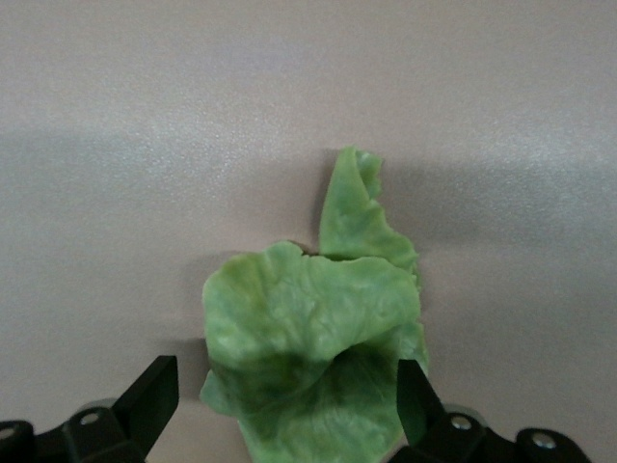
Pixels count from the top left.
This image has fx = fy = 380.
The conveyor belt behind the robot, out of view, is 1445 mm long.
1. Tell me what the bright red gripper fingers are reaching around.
The fingers are black, around something leafy.
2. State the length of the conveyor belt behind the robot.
1445 mm
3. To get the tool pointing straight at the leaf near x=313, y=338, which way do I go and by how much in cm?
1.1cm to the right and 2.6cm up
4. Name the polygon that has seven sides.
Heptagon
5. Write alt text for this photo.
A crumpled green lettuce-like leaf lies on a plain pale surface between two black gripper fingers.
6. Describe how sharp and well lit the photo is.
The photo is slightly soft and grainy, with dim, uneven light and faint glare on the surface.
